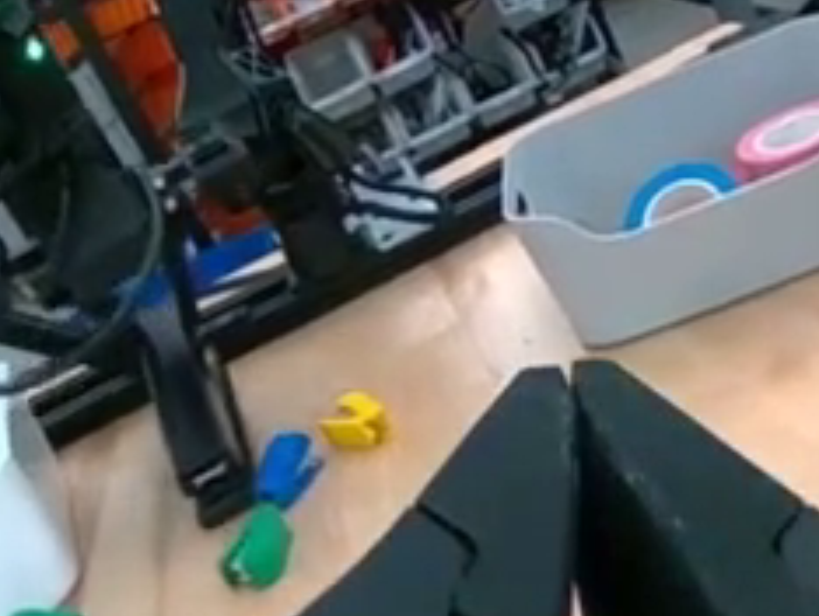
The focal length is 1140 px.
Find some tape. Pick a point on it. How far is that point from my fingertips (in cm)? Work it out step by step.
Where the fingertips would meet: at (563, 409), depth ≈ 10.9 cm
Tape: at (684, 187), depth ≈ 57.2 cm
Forward = object depth − fingertip depth = 57.2 − 10.9 = 46.3 cm
Right of the fingertips ≈ 10.6 cm
Down from the fingertips ≈ -3.3 cm
Distance = √(forward² + right² + down²) = √(46.3² + 10.6² + (-3.3)²) = 47.6 cm
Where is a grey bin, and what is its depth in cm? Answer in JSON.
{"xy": [645, 278], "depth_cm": 54.2}
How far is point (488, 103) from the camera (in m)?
2.44
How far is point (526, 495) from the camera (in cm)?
7.5
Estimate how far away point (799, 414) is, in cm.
45.1
